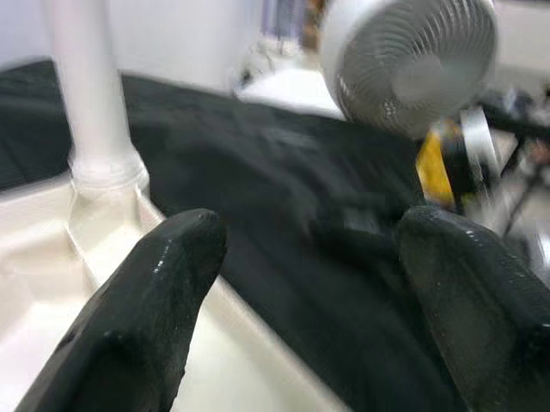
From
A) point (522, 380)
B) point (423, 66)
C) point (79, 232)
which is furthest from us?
point (423, 66)

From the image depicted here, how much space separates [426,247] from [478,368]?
2.8 centimetres

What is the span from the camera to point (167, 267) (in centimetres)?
6.7

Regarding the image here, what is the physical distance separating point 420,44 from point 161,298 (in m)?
0.543

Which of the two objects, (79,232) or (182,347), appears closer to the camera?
(182,347)

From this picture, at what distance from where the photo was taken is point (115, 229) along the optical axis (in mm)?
258

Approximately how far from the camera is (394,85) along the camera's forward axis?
0.524 meters

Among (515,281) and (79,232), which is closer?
(515,281)

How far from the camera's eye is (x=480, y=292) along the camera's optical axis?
0.065 metres

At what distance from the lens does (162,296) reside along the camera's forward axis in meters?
0.063

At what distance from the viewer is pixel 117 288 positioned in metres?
0.062

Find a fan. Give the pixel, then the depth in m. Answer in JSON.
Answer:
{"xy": [412, 64], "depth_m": 0.509}

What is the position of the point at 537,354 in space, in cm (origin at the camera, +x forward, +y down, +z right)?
(5.6, 2.4, 4.2)

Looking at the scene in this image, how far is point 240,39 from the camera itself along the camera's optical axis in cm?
91.1

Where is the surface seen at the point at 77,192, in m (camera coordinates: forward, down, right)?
(0.249, -0.010, -0.142)

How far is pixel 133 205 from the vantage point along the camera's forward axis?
269mm

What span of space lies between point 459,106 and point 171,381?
1.918 ft

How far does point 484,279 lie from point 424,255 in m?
0.022
